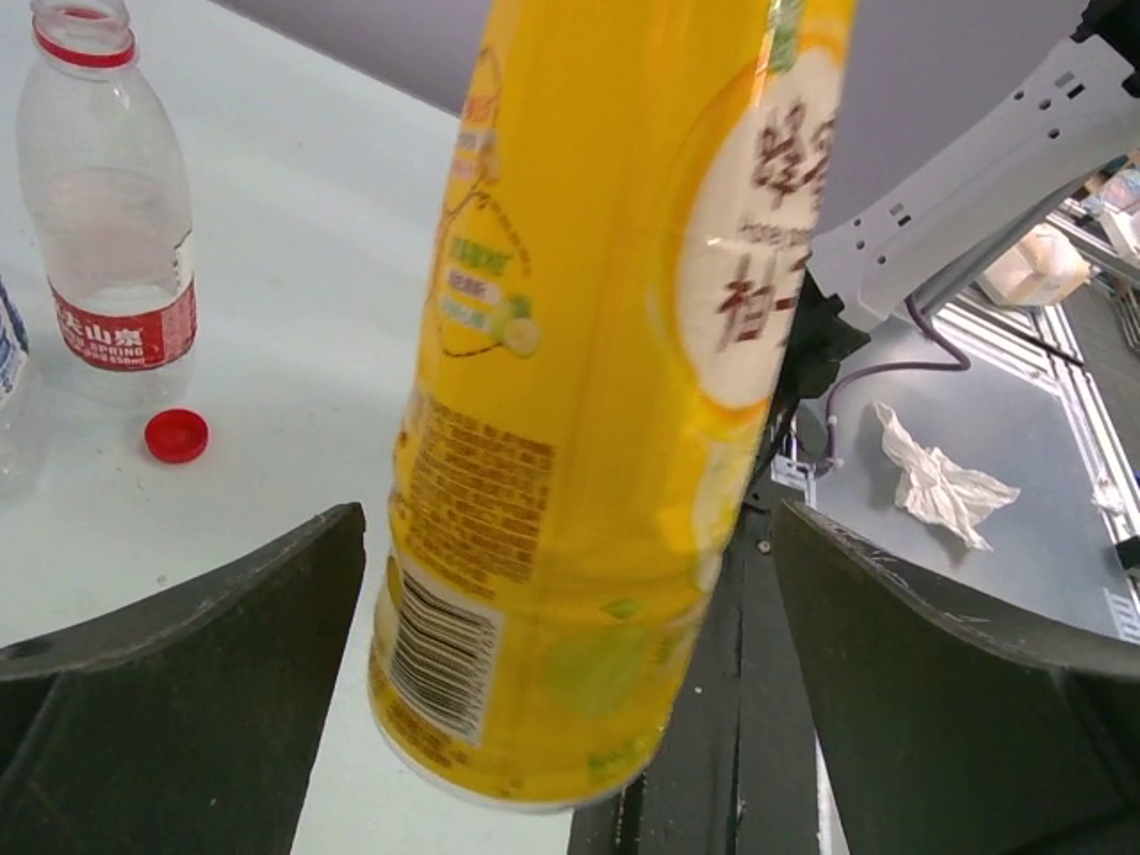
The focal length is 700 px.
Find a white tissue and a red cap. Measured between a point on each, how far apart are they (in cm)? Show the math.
White tissue: pixel (944, 494), depth: about 62.8 cm
Red cap: pixel (175, 435), depth: about 39.9 cm
Difference in the image plane: about 56.9 cm
Depth difference = 62.8 - 39.9 = 22.9 cm
Total distance = sqrt(difference in the image plane^2 + depth difference^2) = sqrt(56.9^2 + 22.9^2) = 61.3 cm
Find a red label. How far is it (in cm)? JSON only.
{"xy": [120, 342], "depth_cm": 35.4}
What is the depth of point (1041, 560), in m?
0.658
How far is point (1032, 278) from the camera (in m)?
0.894
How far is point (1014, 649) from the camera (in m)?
0.072
